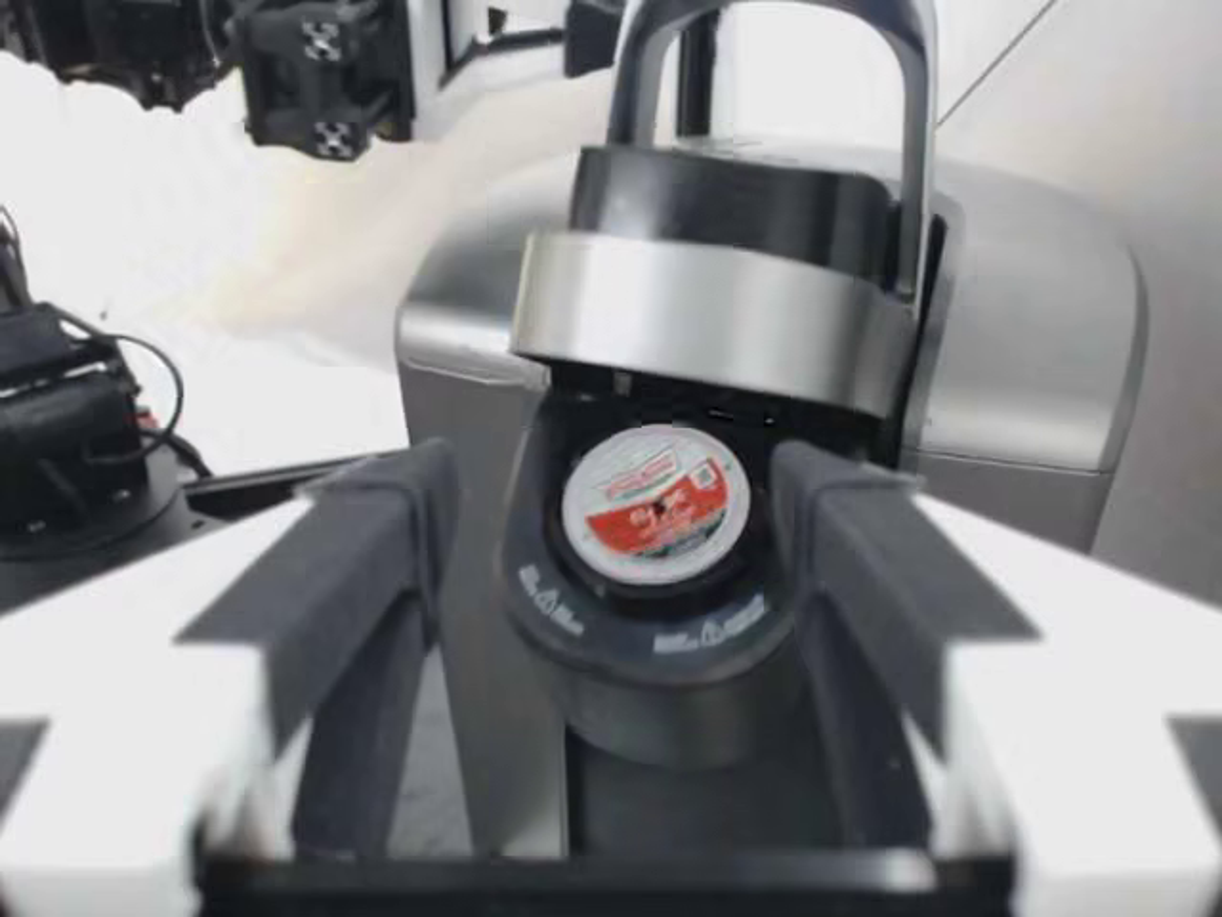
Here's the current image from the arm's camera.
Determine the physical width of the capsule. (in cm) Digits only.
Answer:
4.7
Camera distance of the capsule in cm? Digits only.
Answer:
30.4
